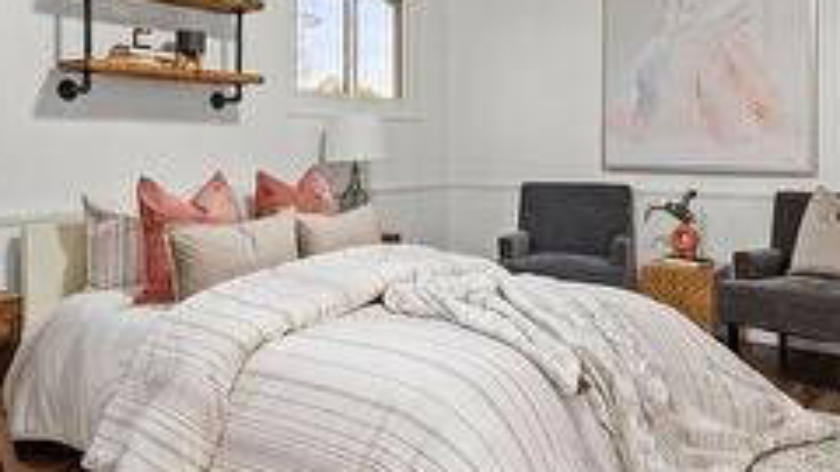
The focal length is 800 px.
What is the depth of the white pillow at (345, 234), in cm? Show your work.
Opposite edges: (297, 237), (381, 225)
True span ≈ 36.1 cm
Span in the image = √((381 - 297)² + (237 - 225)²) = 85 px
Distance = focal length × true span / span in the image = 800 × 36.1 / 85 = 339.8 cm
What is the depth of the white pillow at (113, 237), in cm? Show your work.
Opposite edges: (87, 196), (92, 288)
True span ≈ 38.1 cm
Span in the image = √((92 - 87)² + (288 - 196)²) = 92 px
Distance = focal length × true span / span in the image = 800 × 38.1 / 92 = 331.3 cm
